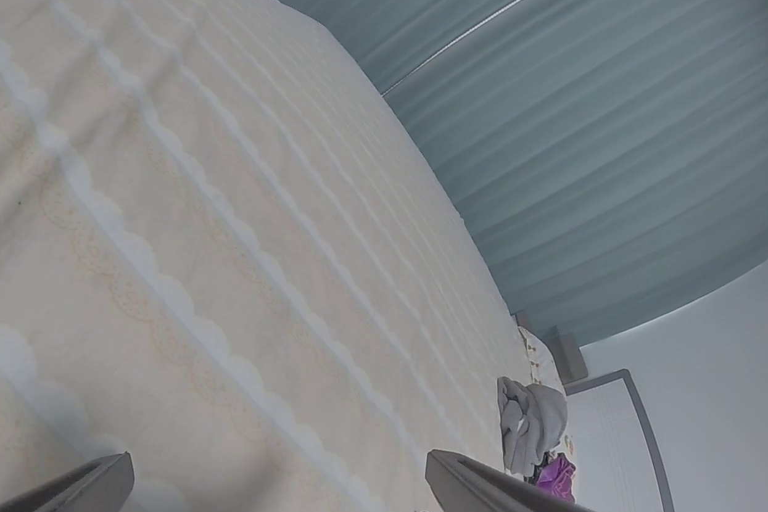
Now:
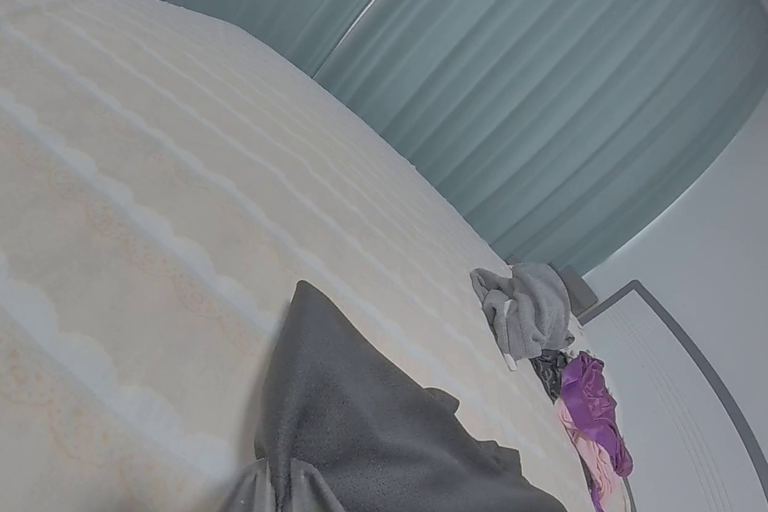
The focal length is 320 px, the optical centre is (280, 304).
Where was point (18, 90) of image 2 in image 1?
[226, 322]
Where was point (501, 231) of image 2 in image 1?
[518, 287]
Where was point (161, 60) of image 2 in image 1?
[308, 168]
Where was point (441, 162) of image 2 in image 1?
[484, 212]
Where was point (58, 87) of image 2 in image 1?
[256, 297]
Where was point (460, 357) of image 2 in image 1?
hidden
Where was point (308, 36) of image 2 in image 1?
[388, 49]
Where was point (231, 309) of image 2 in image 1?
out of view
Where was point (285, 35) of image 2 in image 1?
[365, 41]
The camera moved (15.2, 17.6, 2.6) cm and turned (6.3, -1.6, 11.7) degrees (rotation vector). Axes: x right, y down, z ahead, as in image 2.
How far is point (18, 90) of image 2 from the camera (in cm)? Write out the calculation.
Same point in image 1: (226, 322)
Lens distortion: too large to triangulate
Estimated depth ≈ 14.9 cm
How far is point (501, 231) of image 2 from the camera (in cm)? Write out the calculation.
Same point in image 1: (518, 287)
Lens distortion: too large to triangulate
Estimated depth ≈ 137.1 cm
